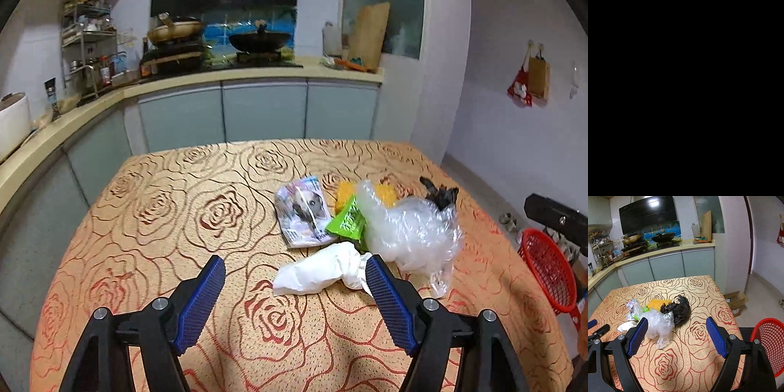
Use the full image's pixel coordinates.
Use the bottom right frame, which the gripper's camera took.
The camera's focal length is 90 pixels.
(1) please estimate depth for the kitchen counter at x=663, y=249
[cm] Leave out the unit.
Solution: 90.6
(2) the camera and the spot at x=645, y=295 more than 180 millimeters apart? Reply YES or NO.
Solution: YES
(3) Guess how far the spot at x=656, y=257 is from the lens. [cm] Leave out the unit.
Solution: 90.2
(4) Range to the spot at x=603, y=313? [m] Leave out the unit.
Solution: 0.307
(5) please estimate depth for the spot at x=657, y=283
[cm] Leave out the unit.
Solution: 46.3
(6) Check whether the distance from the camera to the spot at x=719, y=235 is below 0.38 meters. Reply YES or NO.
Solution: NO
